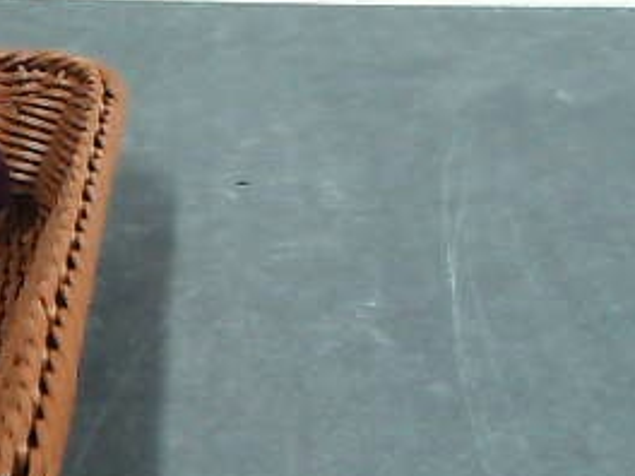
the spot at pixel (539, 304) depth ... 42.7 centimetres
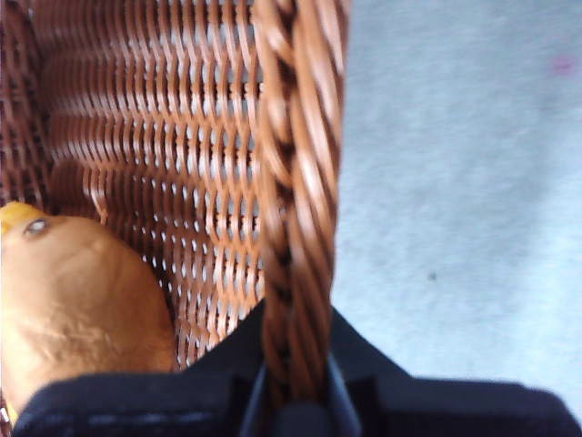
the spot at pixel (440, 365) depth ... 26.4 centimetres
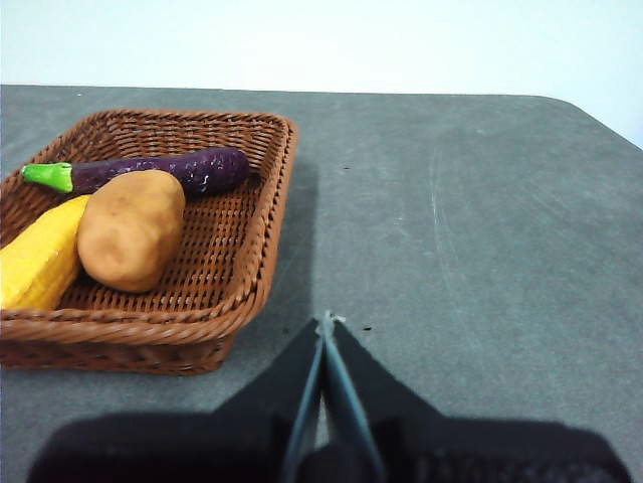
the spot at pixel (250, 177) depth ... 43.9 centimetres
